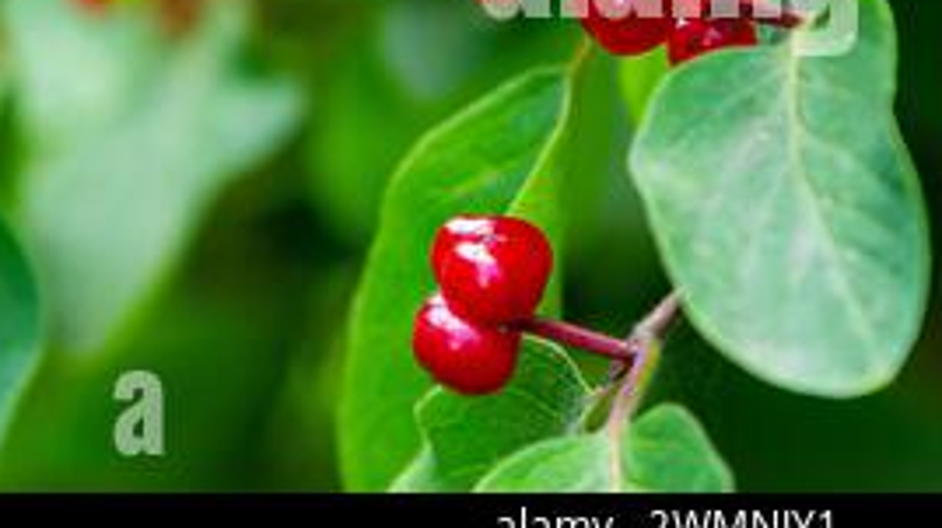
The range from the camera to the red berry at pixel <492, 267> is 24.6 cm.
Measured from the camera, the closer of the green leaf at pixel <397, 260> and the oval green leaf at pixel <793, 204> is the oval green leaf.
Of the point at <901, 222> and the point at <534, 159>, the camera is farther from the point at <534, 159>.
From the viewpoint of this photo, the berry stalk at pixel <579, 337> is 24.5 cm away.
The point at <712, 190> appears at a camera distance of 22.3 cm.
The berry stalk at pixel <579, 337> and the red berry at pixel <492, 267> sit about 0.8 cm from each other.
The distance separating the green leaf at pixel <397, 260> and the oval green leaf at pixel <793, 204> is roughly 6.6 cm.
